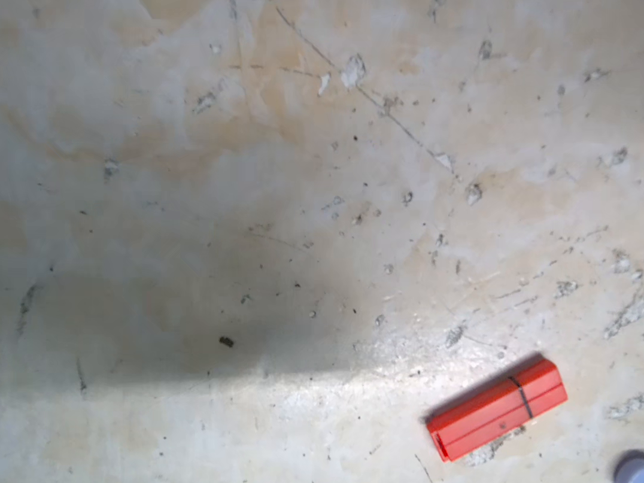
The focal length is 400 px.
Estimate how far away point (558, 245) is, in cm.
15.4
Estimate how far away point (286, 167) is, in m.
0.140
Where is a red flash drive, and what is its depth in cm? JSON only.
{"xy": [506, 402], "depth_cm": 15.8}
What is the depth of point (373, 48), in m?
0.134
